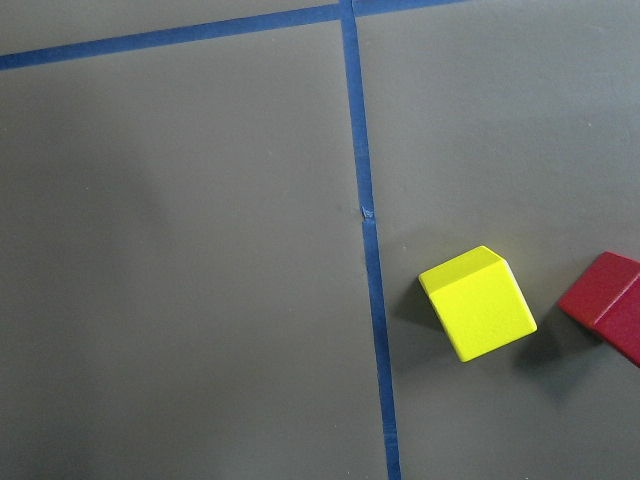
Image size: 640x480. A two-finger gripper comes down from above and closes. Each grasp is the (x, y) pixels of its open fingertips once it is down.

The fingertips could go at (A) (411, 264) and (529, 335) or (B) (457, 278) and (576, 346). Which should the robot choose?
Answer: A

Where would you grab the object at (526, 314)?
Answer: [[419, 322], [524, 275]]

